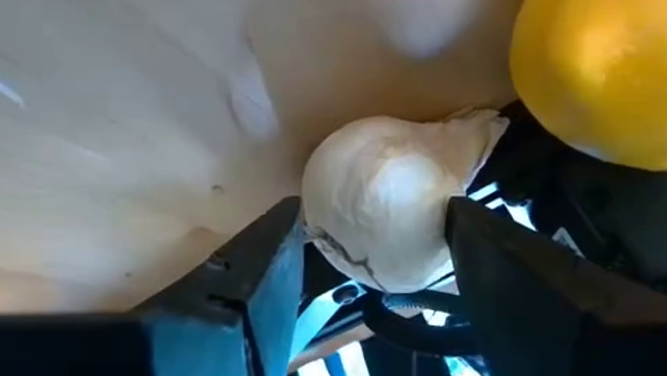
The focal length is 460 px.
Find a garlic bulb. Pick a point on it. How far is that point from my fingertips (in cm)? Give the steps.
Where the fingertips would meet: at (378, 221), depth ≈ 10.9 cm
Garlic bulb: at (387, 169), depth ≈ 10.6 cm
Ahead = object depth - fingertip depth = 10.6 - 10.9 = -0.3 cm
Right of the fingertips ≈ 0.2 cm
Down from the fingertips ≈ -1.3 cm
Distance = √(ahead² + right² + down²) = √((-0.3)² + 0.2² + (-1.3)²) = 1.3 cm
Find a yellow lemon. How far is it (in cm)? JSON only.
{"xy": [646, 44], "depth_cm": 7.6}
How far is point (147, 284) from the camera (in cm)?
15.6
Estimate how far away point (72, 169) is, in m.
0.107
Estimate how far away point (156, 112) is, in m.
0.101
